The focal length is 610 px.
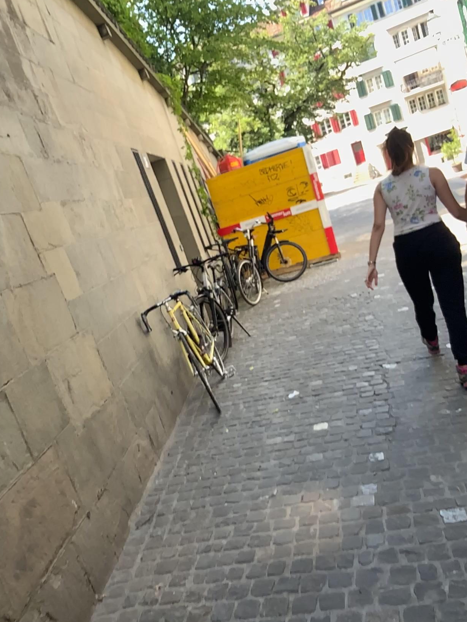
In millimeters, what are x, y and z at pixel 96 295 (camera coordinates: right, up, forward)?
(-853, 98, 3802)

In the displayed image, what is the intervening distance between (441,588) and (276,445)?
1656 millimetres

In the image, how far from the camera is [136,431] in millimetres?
3730

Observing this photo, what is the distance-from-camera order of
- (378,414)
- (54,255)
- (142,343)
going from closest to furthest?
(54,255) → (378,414) → (142,343)

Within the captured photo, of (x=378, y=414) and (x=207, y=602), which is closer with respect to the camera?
(x=207, y=602)

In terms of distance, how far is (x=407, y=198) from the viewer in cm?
387

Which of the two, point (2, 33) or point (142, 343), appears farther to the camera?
point (142, 343)

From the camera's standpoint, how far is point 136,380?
405 centimetres

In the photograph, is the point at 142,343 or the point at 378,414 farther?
the point at 142,343

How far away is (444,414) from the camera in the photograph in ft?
11.5

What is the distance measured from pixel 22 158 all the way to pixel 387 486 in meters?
2.56

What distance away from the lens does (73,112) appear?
4.84m

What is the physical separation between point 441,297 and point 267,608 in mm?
2351

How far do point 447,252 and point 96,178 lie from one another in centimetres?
260

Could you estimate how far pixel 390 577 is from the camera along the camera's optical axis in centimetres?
223

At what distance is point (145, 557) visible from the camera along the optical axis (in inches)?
110

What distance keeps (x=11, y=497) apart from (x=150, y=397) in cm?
203

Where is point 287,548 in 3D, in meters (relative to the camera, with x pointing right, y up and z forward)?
(0.23, -1.01, 2.57)

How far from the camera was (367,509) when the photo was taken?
2723mm

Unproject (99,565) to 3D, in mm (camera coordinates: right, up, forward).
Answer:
(-592, -1127, 2674)

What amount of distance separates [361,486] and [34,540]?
4.99 ft

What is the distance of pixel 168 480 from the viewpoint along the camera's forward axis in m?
3.59

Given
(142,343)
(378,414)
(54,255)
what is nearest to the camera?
(54,255)
